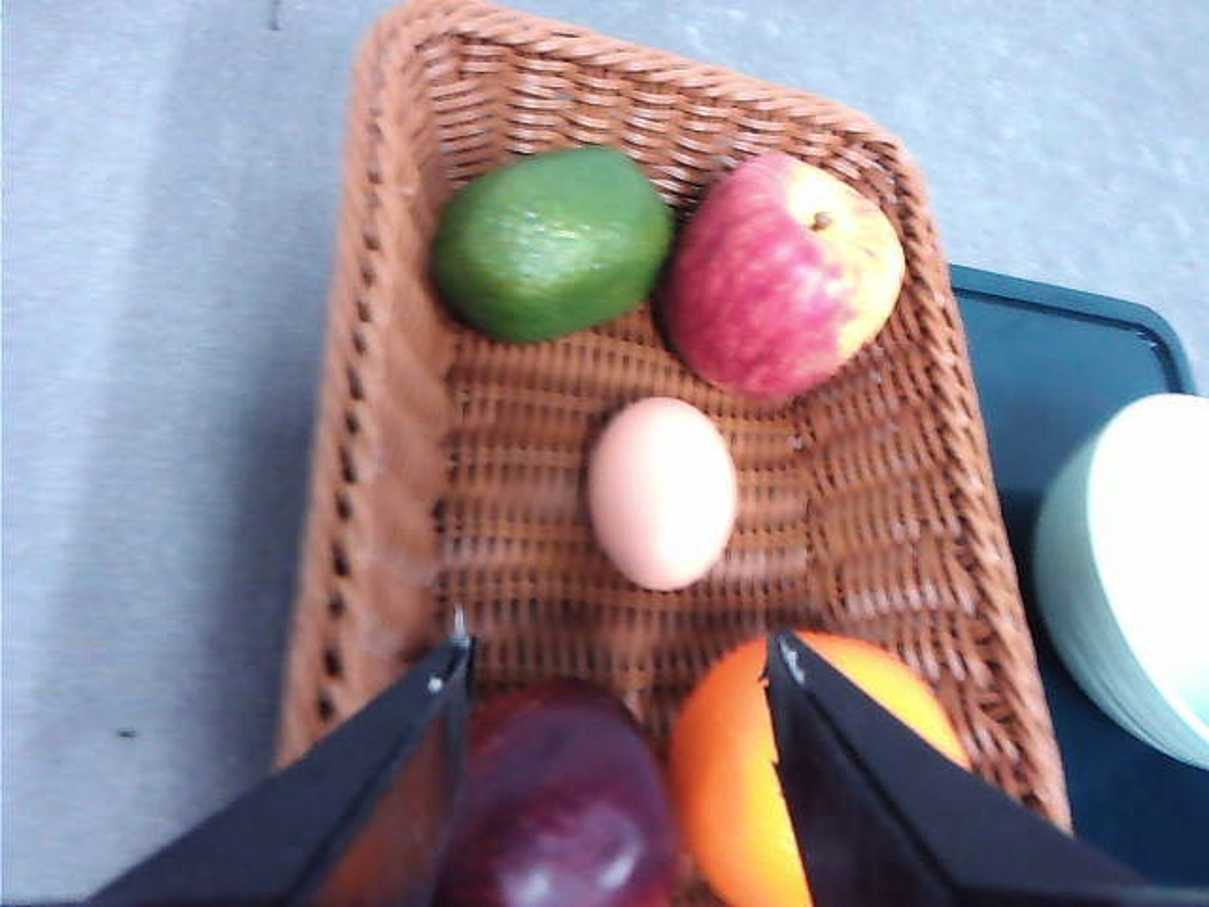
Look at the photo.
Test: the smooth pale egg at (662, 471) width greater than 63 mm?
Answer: No.
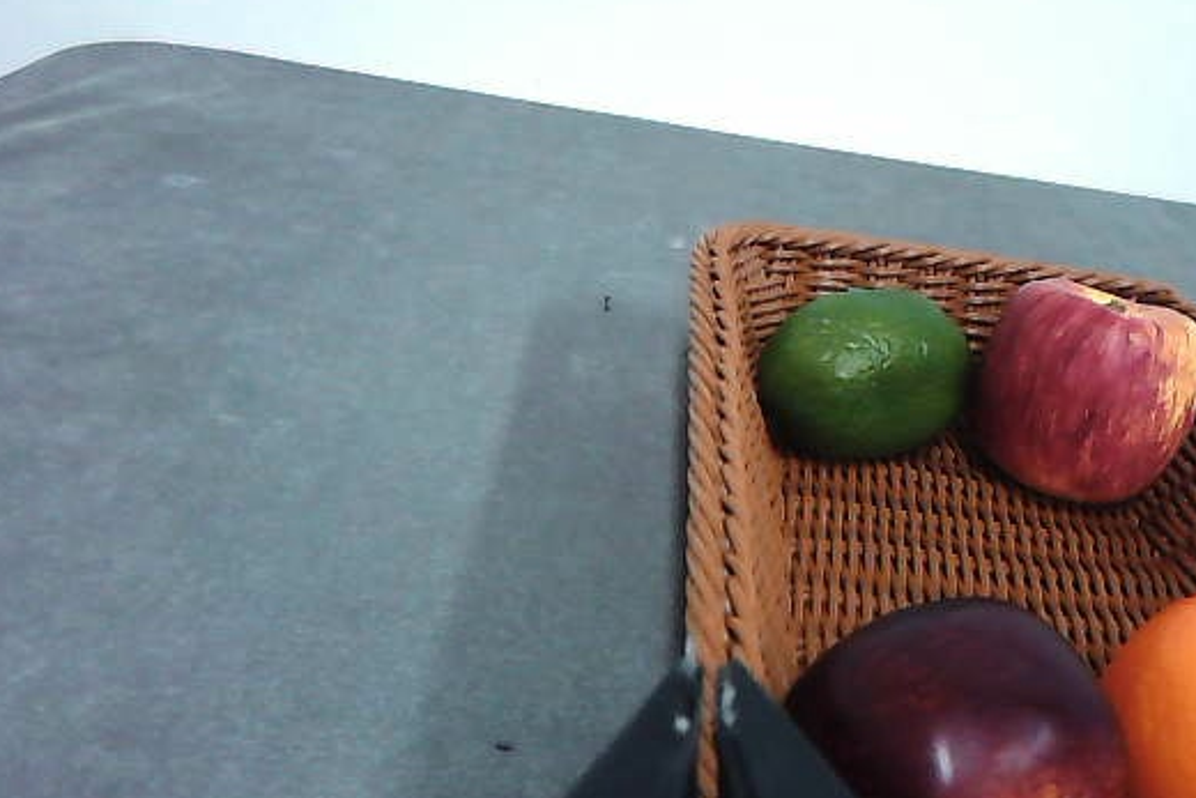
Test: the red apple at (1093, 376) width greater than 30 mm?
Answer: Yes.
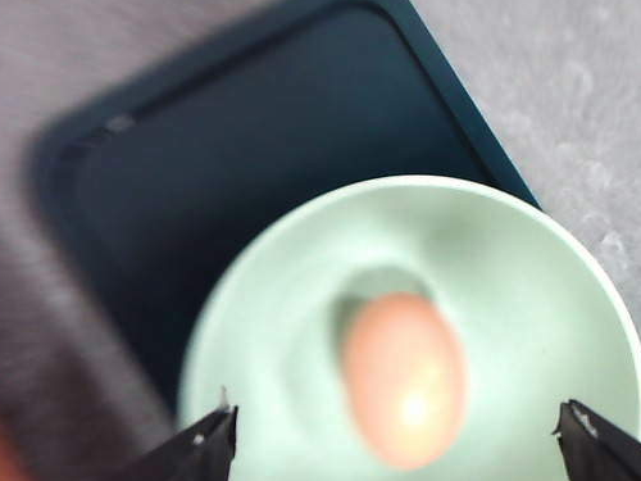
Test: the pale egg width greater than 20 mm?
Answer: Yes.
